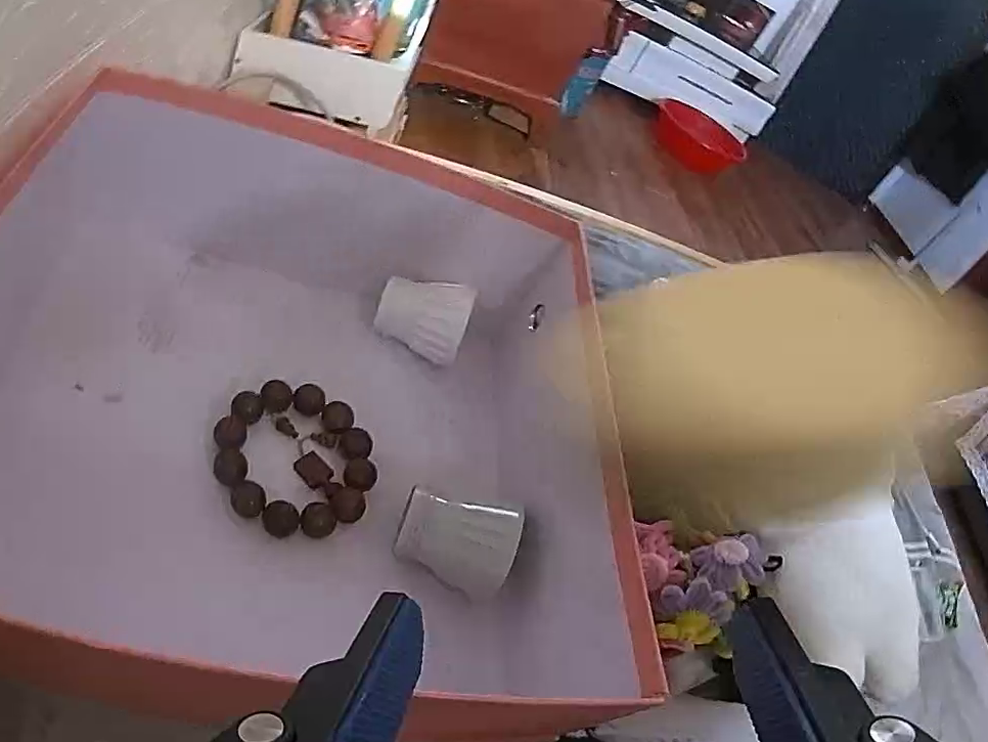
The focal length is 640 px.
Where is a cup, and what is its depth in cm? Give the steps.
Position in the image: (464, 540)
Endpoints: (400, 524), (515, 560)
Apparent span = √((515 − 400)² + (560 − 524)²) = 121 px
Physical span ≈ 6.3 cm
Distance from the camera = focal length × physical span / apparent span = 640 × 6.3 / 121 = 33.3 cm
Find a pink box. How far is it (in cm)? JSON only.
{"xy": [89, 434], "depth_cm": 27.0}
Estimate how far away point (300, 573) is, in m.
0.300
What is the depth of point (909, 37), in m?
2.123
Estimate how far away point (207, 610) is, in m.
0.263
